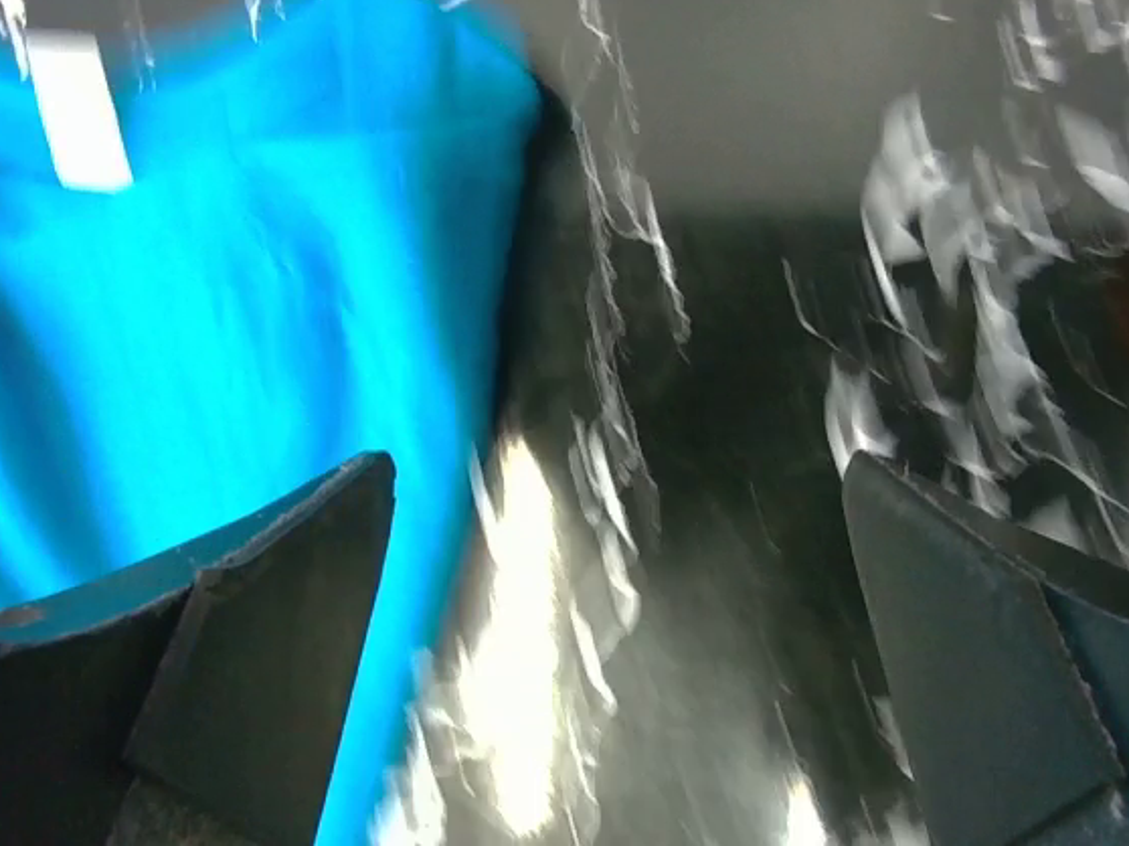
Q1. What's the camera's distance to the white label at [79, 118]?
A1. The white label at [79, 118] sits about 8.2 in away.

Q2. Guess the length of the white label at [79, 118].
A2. 1.7 in, roughly.

Q3. distance from camera to the fabric at [201, 334]?
A3. Maybe 8.0 in.

